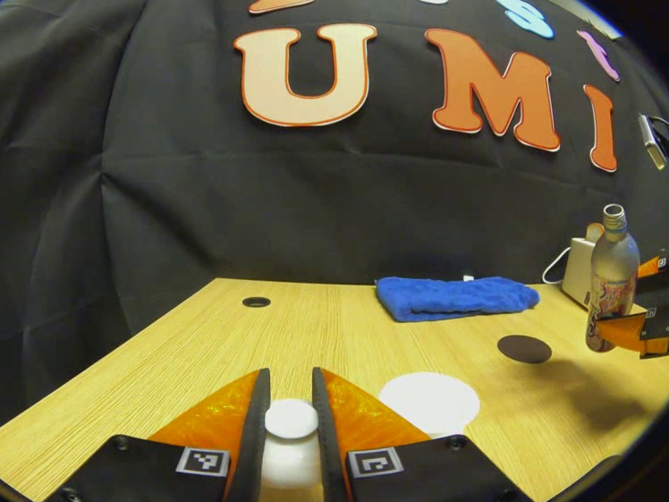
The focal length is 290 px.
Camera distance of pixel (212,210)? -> 574 mm
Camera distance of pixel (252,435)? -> 77 mm
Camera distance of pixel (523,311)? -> 495 mm
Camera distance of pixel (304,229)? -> 607 mm
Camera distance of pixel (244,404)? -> 99 mm
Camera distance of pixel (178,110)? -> 497 mm
